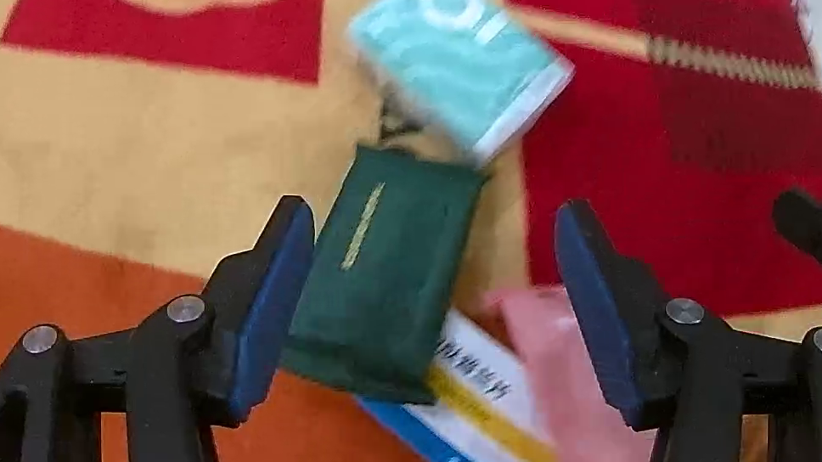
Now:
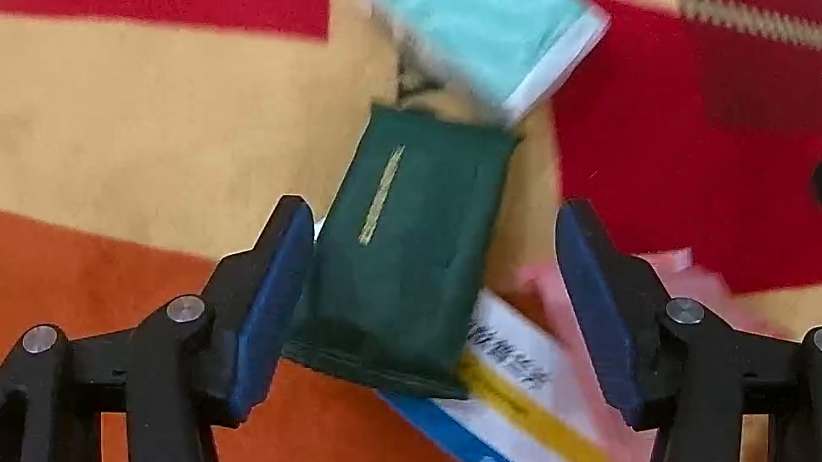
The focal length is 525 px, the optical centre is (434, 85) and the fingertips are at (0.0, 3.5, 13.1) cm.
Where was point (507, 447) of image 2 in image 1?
[471, 450]
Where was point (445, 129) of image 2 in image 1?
[422, 168]
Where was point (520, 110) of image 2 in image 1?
[489, 153]
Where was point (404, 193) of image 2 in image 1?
[383, 224]
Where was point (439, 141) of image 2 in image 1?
[416, 179]
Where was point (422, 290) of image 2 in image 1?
[397, 311]
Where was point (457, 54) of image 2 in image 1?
[434, 101]
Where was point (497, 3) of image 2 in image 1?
[469, 56]
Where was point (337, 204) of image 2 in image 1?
[323, 236]
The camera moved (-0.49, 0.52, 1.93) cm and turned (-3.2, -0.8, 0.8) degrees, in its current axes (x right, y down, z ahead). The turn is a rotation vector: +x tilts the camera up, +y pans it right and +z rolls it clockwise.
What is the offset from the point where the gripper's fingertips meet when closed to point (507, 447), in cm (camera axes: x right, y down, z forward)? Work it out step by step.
Same point in image 1: (471, 450)
Lens distortion: too large to triangulate
Depth: about 11.3 cm
Right of the camera: about 1.9 cm
Down from the camera: about 9.5 cm
From the fingertips = (right, down, depth) - fingertips = (1.9, 9.5, 11.3) - (0.0, 3.5, 13.1) = (1.9, 6.0, -1.8) cm
Is that point where the fingertips would close? no
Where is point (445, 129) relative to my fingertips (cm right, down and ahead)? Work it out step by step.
Same point in image 1: (422, 168)
Lens distortion: small
Corrected for the turn = (422, 168) rotated by (3.2, 0.8, -0.8) degrees = (430, 138)
Shift in x = 430 - 445 = -15 px
Pixels from centre = 430 - 434 = -4 px
Depth = (focal length * move right - pixels from centre * move ahead) / shift = (525 * (-0.49) - (-4) * 1.93) / (-15) = (-257.25 - (-7.72)) / (-15) = -249.53 / (-15) = 16.6 cm
Right of the camera = (x - centre x) * depth / focal length = (445 - 434) * 16.6 / 525 = 0.3 cm
Down from the camera = (y - centre y) * depth / focal length = (129 - 85) * 16.6 / 525 = 1.4 cm
From the fingertips = (right, down, depth) - fingertips = (0.3, 1.4, 16.6) - (0.0, 3.5, 13.1) = (0.3, -2.1, 3.5) cm
Is that point where the fingertips would close? no
